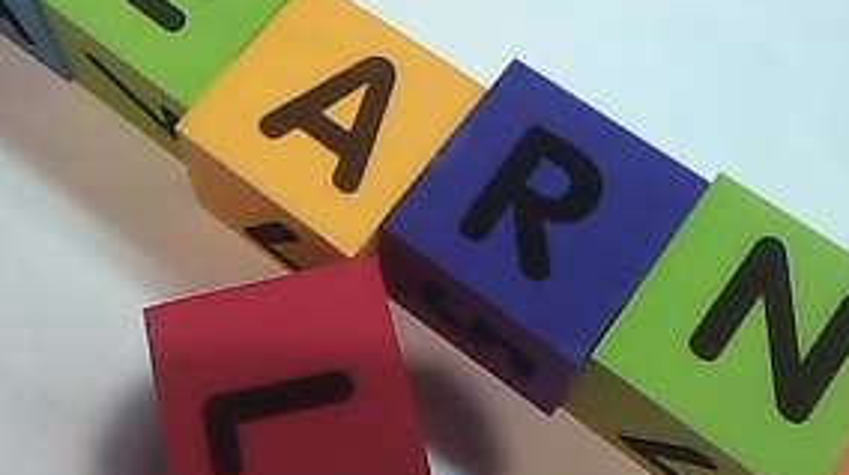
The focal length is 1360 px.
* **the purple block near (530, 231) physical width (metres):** 0.049
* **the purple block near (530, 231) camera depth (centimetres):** 28.5
